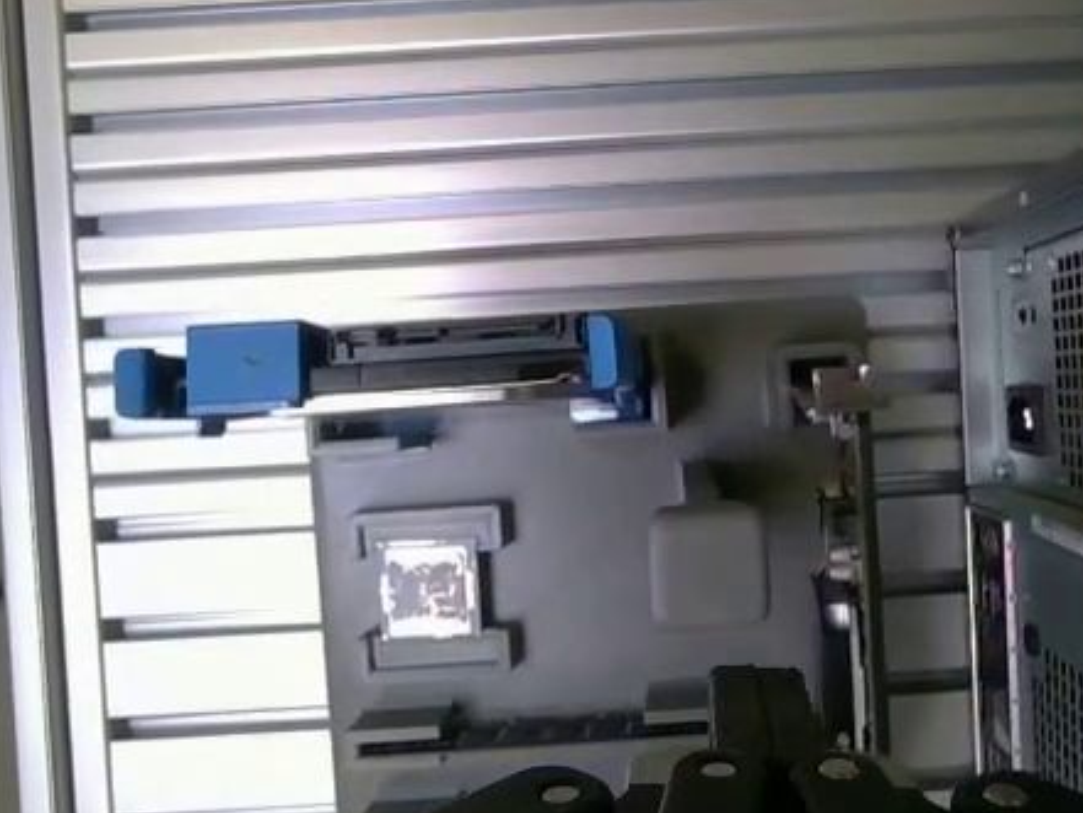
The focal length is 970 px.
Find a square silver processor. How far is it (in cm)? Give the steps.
Position in the image: (428, 585)
Edge pixels: (379, 589), (480, 589)
Apparent span = 480 - 379 = 101 px
Physical span ≈ 3.7 cm
Depth = focal length * physical span / apparent span = 970 * 3.7 / 101 = 35.5 cm
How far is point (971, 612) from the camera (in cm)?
37.5
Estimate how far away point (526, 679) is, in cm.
37.2
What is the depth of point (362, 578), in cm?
36.9
